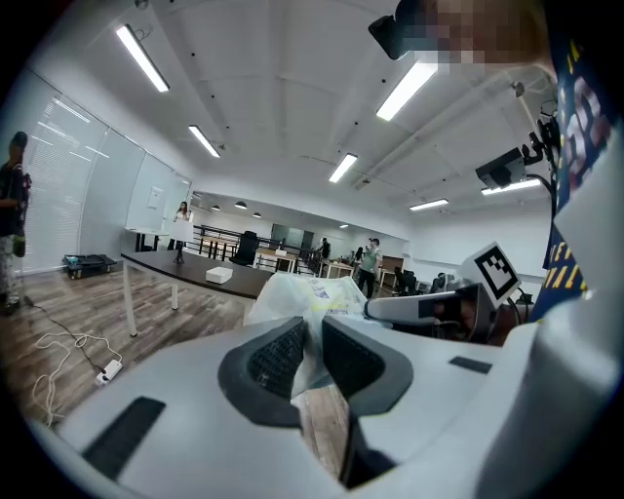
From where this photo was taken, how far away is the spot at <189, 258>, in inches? It's 48.0 in away.
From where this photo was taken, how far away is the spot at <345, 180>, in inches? It's 177.7 in away.
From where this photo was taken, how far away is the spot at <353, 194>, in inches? It's 184.9 in away.
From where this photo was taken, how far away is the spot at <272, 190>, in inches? It's 167.2 in away.
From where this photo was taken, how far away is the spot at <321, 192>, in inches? It's 177.6 in away.
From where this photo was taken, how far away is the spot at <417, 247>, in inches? It's 187.1 in away.
